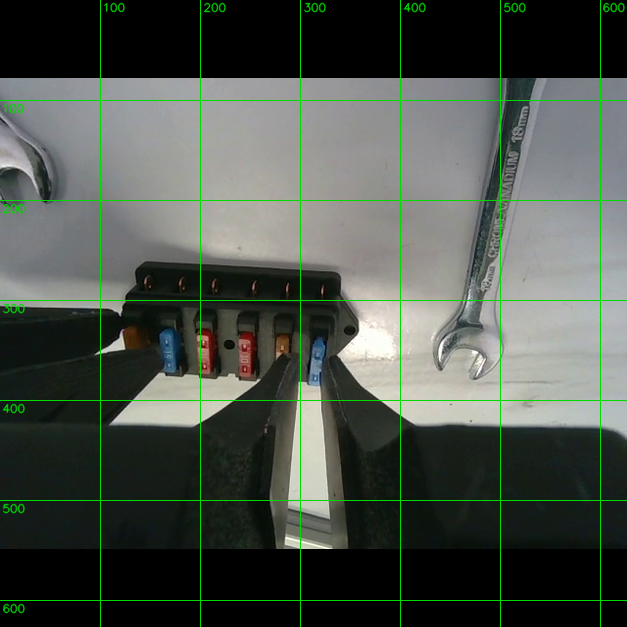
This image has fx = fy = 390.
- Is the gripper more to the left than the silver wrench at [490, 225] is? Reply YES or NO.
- YES
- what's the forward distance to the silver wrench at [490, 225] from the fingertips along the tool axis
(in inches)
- 2 inches
